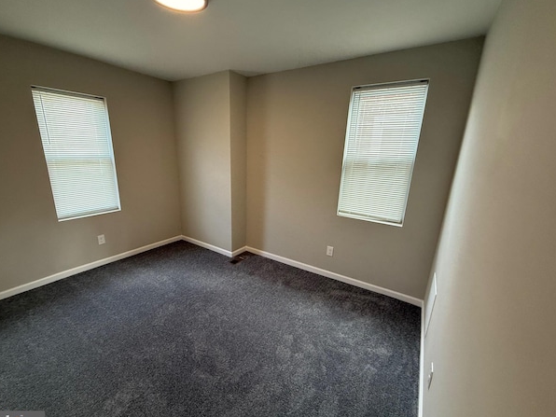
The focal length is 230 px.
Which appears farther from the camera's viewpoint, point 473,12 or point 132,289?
point 132,289

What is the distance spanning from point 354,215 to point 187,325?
197 cm

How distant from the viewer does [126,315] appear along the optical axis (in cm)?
204

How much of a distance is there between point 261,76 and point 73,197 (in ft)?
8.54

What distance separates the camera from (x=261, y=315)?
2136mm

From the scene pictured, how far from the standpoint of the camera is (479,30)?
67.7 inches

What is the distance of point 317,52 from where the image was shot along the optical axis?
216cm

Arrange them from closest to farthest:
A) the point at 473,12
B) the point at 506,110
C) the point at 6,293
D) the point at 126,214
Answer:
the point at 506,110
the point at 473,12
the point at 6,293
the point at 126,214

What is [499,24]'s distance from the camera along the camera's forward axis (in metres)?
1.37

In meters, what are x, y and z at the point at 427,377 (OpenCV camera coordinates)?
(0.89, 1.01, 1.40)

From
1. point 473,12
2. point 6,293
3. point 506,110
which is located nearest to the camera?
point 506,110

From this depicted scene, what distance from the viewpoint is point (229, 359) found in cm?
167

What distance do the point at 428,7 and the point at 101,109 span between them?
323 cm

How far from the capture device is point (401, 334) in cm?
199

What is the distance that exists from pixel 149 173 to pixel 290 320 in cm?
268

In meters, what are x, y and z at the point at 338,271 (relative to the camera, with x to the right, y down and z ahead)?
(0.71, 0.75, 2.78)

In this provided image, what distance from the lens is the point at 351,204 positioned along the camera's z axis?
2.58 metres

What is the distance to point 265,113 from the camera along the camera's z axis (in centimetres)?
289

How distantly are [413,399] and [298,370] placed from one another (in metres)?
0.73

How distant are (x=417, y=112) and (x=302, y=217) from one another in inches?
61.5

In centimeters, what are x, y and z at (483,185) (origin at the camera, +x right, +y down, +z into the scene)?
(91, -10, 106)

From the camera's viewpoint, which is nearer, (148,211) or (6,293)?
(6,293)
